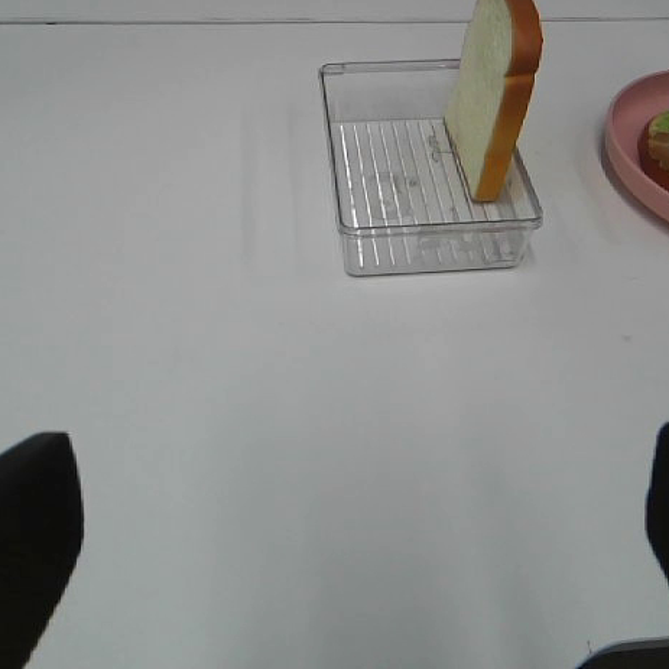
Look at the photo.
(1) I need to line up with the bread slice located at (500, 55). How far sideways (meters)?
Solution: Right by 0.094 metres.
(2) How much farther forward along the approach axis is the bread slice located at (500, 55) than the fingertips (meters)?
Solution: 0.386 metres.
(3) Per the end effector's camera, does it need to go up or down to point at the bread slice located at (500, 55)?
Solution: Up.
